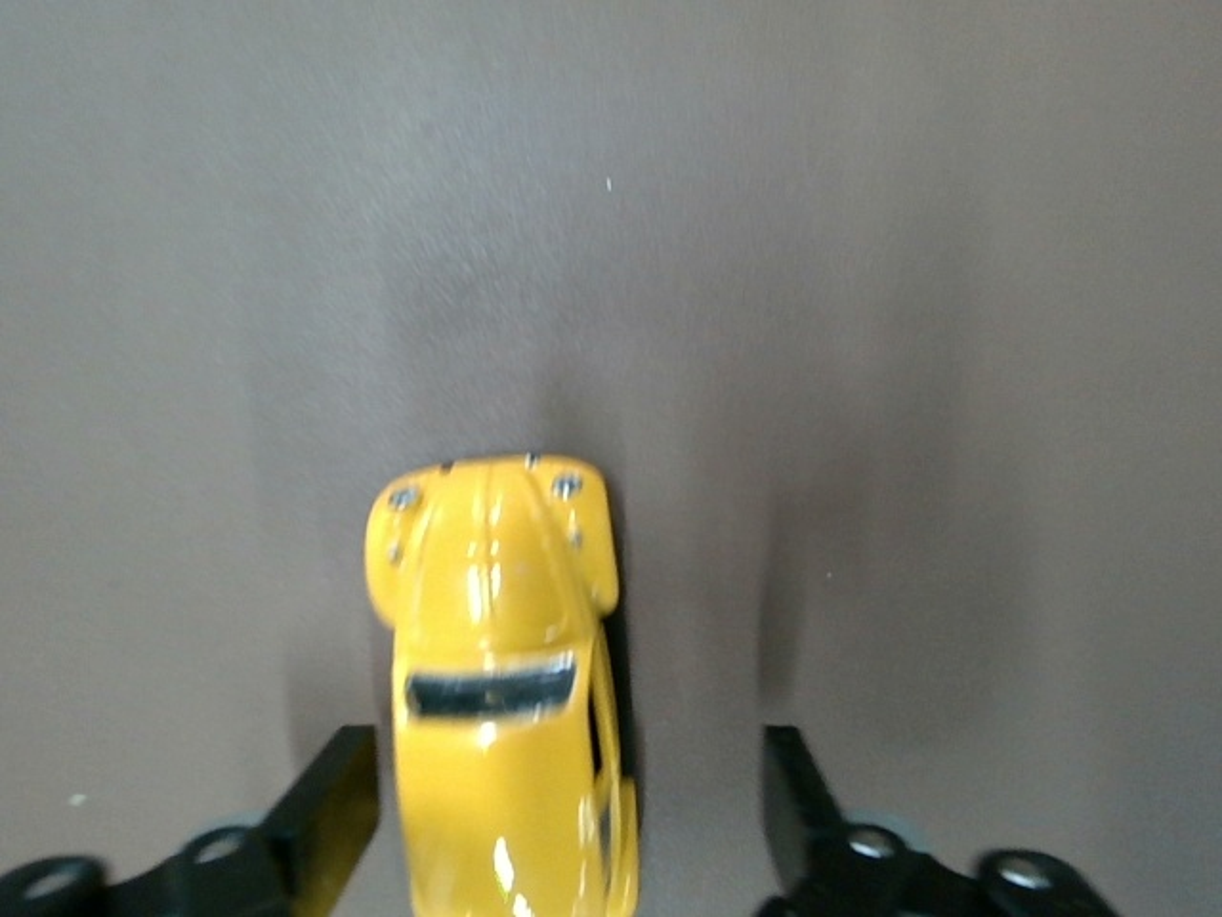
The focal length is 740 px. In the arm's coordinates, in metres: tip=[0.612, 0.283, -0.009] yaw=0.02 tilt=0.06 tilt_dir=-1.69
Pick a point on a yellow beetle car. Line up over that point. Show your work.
Yellow beetle car: pixel (489, 553)
Spot straight below the gripper: (570, 746)
Gap right in the picture ≈ -0.010 m
Gap up in the picture ≈ 0.053 m
Picture right, in the arm's axes = (cos(yaw), sin(yaw)) = (cos(0.02), sin(0.02)) = (1.000, 0.020)
Picture up, in the arm's axes = (-sin(yaw), cos(yaw)) = (-0.020, 1.000)
Move = gap right * picture right + gap up * picture up = -0.010 * (1.000, 0.020) + 0.053 * (-0.020, 1.000) = (-0.011, 0.053) m
Target = tip + move = (0.612, 0.283) + (-0.011, 0.053) = (0.601, 0.336) m
Distance to move = sqrt((-0.011)^2 + 0.053^2) = 0.054 m
Already lined up (within 0.02 m)? 0.054 >= 0.02, so no
